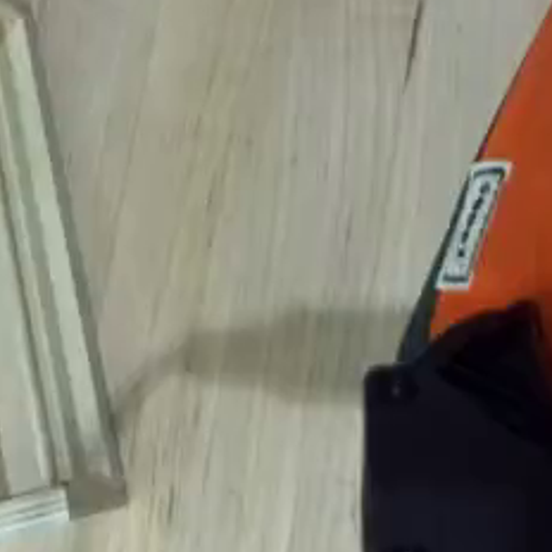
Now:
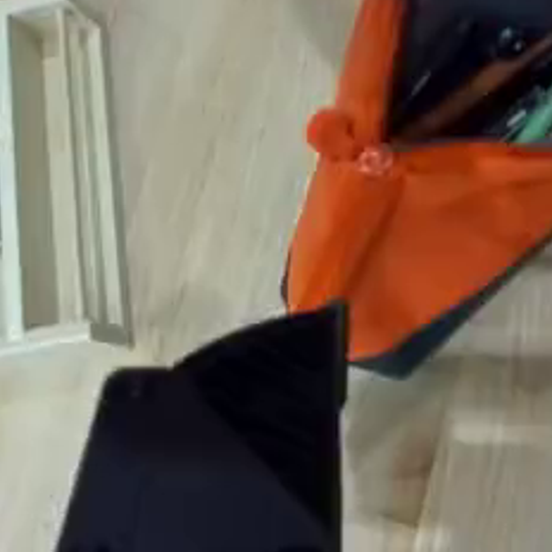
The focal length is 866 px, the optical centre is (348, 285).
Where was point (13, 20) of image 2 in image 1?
out of view
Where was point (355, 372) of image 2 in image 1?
hidden
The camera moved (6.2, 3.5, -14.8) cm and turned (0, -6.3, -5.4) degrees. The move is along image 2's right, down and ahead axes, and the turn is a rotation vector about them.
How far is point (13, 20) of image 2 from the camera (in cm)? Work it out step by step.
Match in image 1: out of view, so can't triangulate
Estimated depth ≈ 44.3 cm
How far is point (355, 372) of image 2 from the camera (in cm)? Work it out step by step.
Match in image 1: hidden, so can't triangulate
Estimated depth ≈ 40.9 cm
